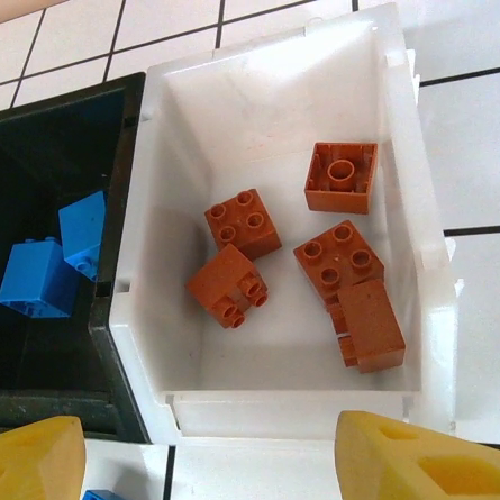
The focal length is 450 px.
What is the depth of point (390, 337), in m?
0.177
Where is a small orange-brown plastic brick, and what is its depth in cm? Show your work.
Pixel: (228, 287)
Edge pixels: (206, 310), (254, 266)
Span in the image = √((254 - 206)² + (310 - 266)²) = 65 px
True span ≈ 3.1 cm
Distance = focal length · true span / span in the image = 450 · 3.1 / 65 = 21.5 cm
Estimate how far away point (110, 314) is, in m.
0.175
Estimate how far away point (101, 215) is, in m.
0.260
